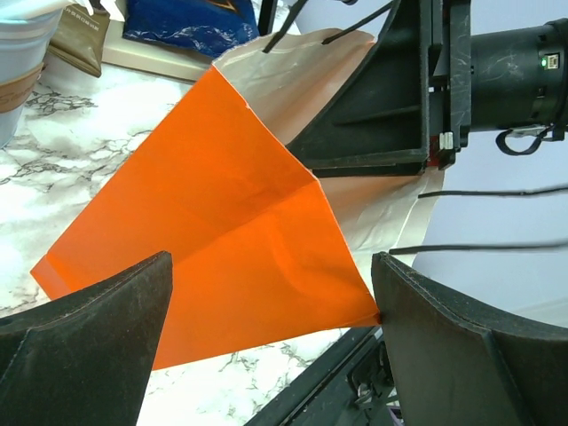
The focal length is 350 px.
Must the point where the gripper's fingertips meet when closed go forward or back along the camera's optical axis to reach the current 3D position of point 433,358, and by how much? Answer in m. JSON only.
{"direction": "back", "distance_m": 0.061}

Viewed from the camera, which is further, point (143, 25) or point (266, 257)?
point (143, 25)

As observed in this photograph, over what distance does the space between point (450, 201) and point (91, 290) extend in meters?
0.76

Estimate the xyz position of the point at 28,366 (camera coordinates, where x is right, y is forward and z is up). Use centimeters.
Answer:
(-4.9, 6.6, -2.9)

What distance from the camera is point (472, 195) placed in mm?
714

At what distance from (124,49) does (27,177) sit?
19.1 cm

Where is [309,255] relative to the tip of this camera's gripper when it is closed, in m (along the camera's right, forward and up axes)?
(0.015, -0.011, 0.004)

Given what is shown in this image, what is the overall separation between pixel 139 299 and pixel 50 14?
0.612 feet

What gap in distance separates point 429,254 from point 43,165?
2.426 feet

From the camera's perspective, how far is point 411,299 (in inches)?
4.05

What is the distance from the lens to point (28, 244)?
0.939ft

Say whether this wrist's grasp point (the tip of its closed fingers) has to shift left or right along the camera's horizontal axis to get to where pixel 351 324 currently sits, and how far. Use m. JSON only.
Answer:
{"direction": "right", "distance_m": 0.033}

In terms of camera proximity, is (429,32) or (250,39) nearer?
(429,32)

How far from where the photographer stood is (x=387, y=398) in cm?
52.7

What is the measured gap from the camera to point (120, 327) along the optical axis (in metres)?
0.10

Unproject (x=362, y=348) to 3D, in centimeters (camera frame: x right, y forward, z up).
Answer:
(12.0, 54.6, -20.7)

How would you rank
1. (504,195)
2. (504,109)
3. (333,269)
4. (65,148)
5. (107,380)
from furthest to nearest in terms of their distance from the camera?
(504,195)
(65,148)
(504,109)
(333,269)
(107,380)

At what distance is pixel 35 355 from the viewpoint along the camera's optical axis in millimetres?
67

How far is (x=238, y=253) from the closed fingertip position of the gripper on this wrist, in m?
0.01

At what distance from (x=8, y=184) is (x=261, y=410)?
1.088 ft

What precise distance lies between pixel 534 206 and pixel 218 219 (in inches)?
28.05

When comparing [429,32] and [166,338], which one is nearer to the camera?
[429,32]

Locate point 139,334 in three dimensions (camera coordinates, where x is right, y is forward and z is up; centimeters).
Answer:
(-4.9, 11.5, -3.9)

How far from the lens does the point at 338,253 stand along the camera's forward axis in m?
0.13

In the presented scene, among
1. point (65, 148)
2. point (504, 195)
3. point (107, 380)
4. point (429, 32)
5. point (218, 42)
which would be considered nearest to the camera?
point (107, 380)

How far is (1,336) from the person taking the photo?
6.2cm

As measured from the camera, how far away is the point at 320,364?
47.3 centimetres
